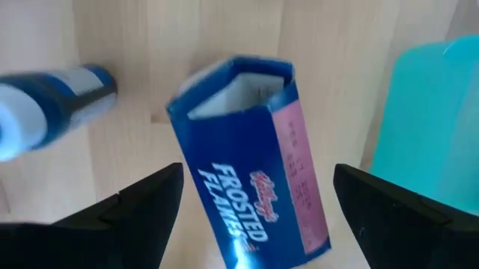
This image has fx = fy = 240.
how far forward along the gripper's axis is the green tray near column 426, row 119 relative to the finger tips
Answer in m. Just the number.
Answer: 0.06
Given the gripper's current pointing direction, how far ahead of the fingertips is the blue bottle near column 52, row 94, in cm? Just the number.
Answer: 1
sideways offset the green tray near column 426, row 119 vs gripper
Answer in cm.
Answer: right: 12
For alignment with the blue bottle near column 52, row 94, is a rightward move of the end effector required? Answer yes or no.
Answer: No.
